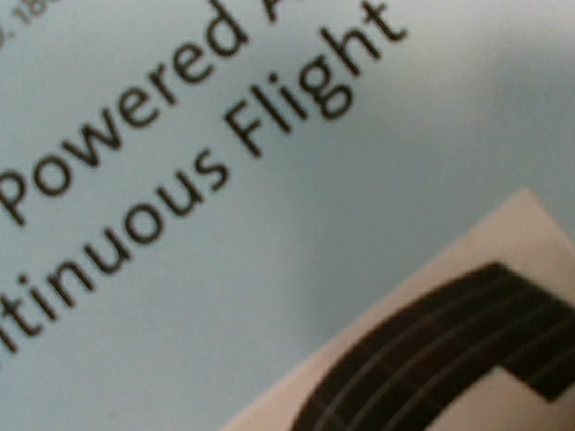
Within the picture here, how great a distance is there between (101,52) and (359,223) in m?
0.032

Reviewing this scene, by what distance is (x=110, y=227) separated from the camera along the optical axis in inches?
2.29

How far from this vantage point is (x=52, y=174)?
0.058 meters

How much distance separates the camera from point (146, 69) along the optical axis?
58 mm

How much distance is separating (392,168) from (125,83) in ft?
0.094

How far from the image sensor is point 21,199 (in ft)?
0.192

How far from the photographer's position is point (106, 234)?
0.058 metres

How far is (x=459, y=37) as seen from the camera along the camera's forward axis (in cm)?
5.7

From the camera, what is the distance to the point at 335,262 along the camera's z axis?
5.7cm

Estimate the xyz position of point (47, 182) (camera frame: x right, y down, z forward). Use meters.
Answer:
(-0.025, -0.003, 0.058)

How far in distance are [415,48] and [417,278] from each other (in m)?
0.023

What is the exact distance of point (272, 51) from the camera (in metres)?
0.058

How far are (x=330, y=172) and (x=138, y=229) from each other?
0.067 ft

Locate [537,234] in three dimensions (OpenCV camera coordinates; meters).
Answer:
(0.025, 0.002, 0.057)

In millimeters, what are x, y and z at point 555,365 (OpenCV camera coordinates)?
(27, 15, 56)

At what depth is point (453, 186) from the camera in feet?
0.187
